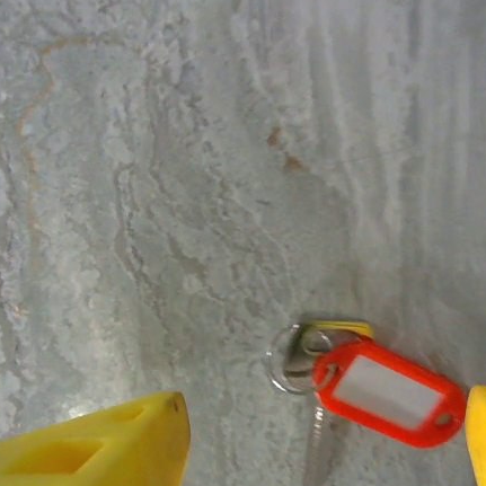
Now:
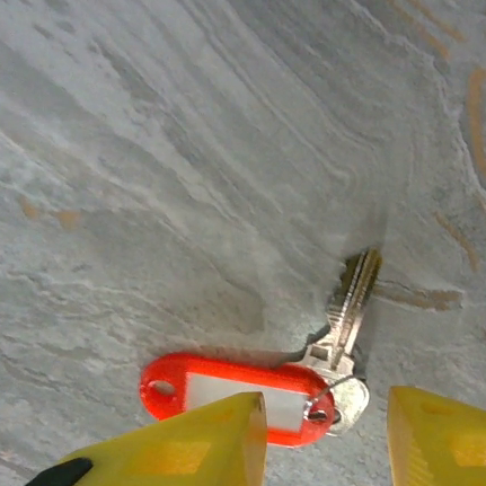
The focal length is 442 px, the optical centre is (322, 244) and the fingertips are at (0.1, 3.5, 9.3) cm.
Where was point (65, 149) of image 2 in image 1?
[338, 125]
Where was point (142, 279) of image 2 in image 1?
[297, 242]
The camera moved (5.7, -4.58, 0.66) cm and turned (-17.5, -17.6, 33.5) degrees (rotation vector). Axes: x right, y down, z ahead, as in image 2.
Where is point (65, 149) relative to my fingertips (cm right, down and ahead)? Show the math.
Match in image 1: (338, 125)
Lens distortion: small
Without the rotation = (338, 125) rotated by (17.5, 17.6, -33.5) degrees = (358, -68)
Parallax in x = 358 - 65 = 293 px
Pixels from centre = 358 - 322 = 36 px
Depth = (focal length * move right - pixels from centre * move ahead) / parallax = (442 * 5.7 - 36 * 0.66) / 293 = (2519.4 - 23.76) / 293 = 2495.64 / 293 = 8.5 cm
Right of the camera = (x - centre x) * depth / focal length = (65 - 322) * 8.5 / 442 = -4.9 cm
Down from the camera = (y - centre y) * depth / focal length = (149 - 244) * 8.5 / 442 = -1.8 cm
From the fingertips = (right, down, depth) - fingertips = (-4.9, -1.8, 8.5) - (0.1, 3.5, 9.3) = (-5.0, -5.3, -0.8) cm
Would the fingertips close on that exact spot? no
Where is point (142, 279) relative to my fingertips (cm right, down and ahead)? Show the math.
Match in image 1: (297, 242)
Lens distortion: small
Without the rotation = (297, 242) rotated by (17.5, 17.6, -33.5) degrees = (392, 82)
Parallax in x = 392 - 142 = 250 px
Pixels from centre = 392 - 322 = 70 px
Depth = (focal length * move right - pixels from centre * move ahead) / parallax = (442 * 5.7 - 70 * 0.66) / 250 = (2519.4 - 46.2) / 250 = 2473.2 / 250 = 9.9 cm
Right of the camera = (x - centre x) * depth / focal length = (142 - 322) * 9.9 / 442 = -4.0 cm
Down from the camera = (y - centre y) * depth / focal length = (279 - 244) * 9.9 / 442 = 0.8 cm
From the fingertips = (right, down, depth) - fingertips = (-4.0, 0.8, 9.9) - (0.1, 3.5, 9.3) = (-4.1, -2.7, 0.6) cm
Would the fingertips close on that exact spot? no
